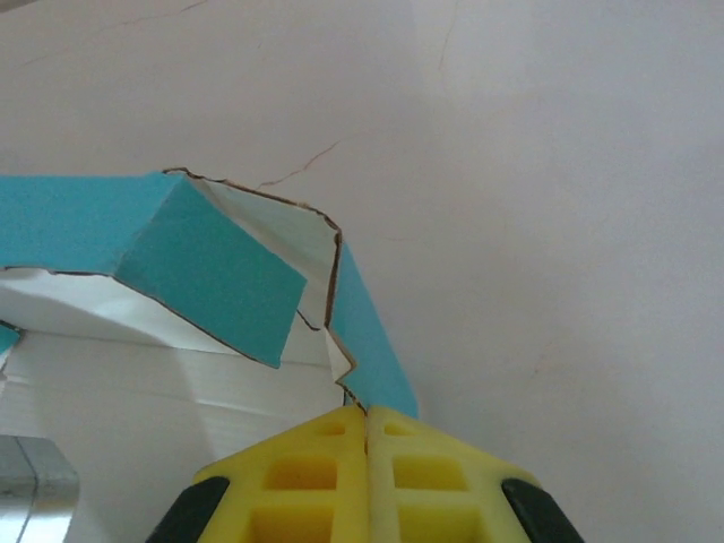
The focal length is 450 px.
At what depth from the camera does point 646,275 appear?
0.18 meters

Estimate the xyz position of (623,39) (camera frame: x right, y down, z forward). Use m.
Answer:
(0.133, -0.117, 0.222)

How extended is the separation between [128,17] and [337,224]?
0.829 feet

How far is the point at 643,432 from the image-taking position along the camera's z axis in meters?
0.16

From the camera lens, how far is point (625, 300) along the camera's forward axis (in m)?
0.18

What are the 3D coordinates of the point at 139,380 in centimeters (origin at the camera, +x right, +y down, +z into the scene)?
(-11.1, 5.5, 22.2)

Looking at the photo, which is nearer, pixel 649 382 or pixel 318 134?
pixel 649 382

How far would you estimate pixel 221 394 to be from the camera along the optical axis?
0.686 ft

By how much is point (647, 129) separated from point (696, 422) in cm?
12.8

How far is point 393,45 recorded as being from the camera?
0.842 feet

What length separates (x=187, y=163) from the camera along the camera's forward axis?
264mm

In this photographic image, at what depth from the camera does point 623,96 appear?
0.21 meters

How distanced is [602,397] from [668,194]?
0.307ft

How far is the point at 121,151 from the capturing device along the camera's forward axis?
281 mm

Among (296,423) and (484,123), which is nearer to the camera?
(296,423)

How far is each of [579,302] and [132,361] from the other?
0.706 feet

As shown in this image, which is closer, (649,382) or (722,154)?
(649,382)

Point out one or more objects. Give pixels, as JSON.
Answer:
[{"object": "light-blue side wall", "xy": [362, 328]}]
